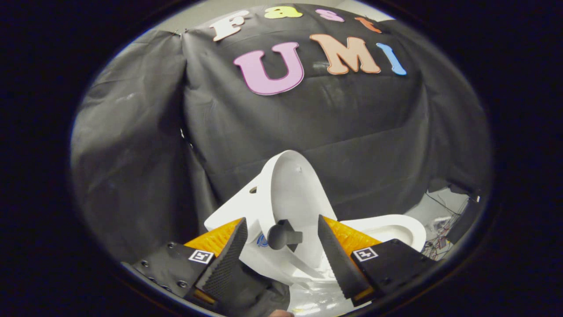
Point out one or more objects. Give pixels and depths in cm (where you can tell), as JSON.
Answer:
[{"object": "pale floor", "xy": [433, 207]}, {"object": "dark round knob", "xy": [281, 235]}, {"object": "white toilet seat", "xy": [396, 229], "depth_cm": 37.0}, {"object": "black cloth wall", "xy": [132, 176]}]

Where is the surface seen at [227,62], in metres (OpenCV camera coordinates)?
(-0.286, -0.584, 0.498)

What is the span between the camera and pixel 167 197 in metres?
0.361

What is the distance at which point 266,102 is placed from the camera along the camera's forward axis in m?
0.579

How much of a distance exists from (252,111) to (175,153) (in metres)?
0.399

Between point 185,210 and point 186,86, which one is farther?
point 186,86

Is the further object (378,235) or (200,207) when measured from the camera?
(200,207)

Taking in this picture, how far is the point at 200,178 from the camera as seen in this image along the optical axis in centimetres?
56.1

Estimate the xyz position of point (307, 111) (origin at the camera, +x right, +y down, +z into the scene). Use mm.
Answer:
(100, -265, 590)

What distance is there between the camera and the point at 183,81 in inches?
20.09

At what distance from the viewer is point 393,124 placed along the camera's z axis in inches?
23.53

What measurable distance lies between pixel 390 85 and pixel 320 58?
0.420m

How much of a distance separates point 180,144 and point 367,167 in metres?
0.933

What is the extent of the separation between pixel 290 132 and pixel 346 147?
28.1 centimetres

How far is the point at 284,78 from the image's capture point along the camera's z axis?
0.528m

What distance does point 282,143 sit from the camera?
2.084 feet

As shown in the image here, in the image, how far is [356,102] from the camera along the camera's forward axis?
0.564 meters

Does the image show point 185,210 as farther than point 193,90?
No
